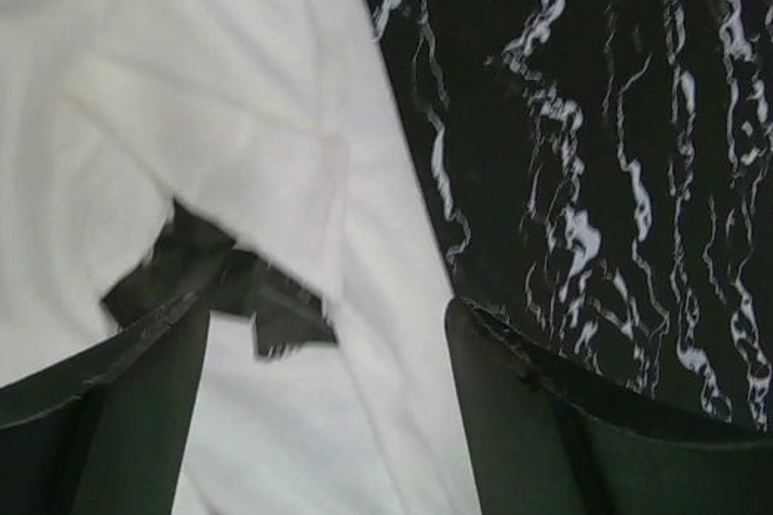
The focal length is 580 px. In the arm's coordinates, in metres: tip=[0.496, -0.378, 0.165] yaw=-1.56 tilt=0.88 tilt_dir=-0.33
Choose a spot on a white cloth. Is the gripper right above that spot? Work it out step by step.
White cloth: pixel (92, 46)
Spot straight below the gripper: (220, 256)
Error right in the image: about -0.058 m
Error up in the image: about 0.095 m
Image right, in the arm's axes = (cos(yaw), sin(yaw)) = (cos(-1.56), sin(-1.56)) = (0.011, -1.000)
Image up, in the arm's axes = (-sin(yaw), cos(yaw)) = (1.000, 0.011)
Move = error right * image right + error up * image up = -0.058 * (0.011, -1.000) + 0.095 * (1.000, 0.011) = (0.094, 0.059) m
Target = tip + move = (0.496, -0.378) + (0.094, 0.059) = (0.590, -0.319) m
Length of the move = sqrt(0.094^2 + 0.059^2) = 0.111 m
Lined up (within 0.02 m)? 0.111 >= 0.02, so no
